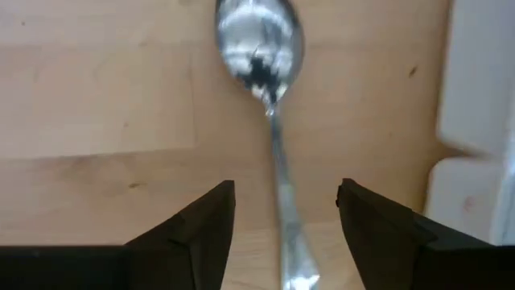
What is the distance between the camera and the spoon at (279,159)? Tell me briefly.
Looks like 0.138 m.

